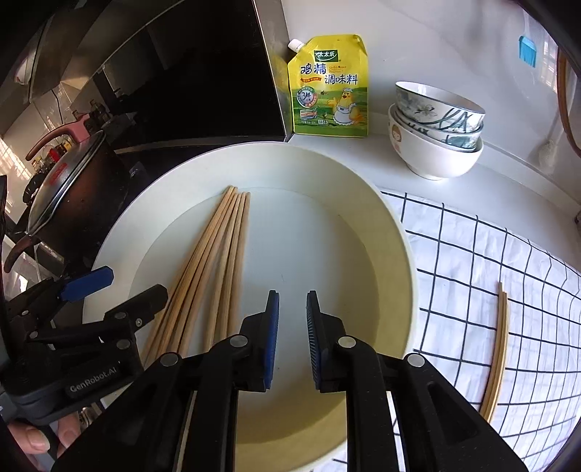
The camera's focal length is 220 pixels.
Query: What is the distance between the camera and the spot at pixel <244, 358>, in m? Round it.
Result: 0.07
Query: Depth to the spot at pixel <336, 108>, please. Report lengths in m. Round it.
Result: 0.29
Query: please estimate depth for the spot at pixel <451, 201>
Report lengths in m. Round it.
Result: 0.23
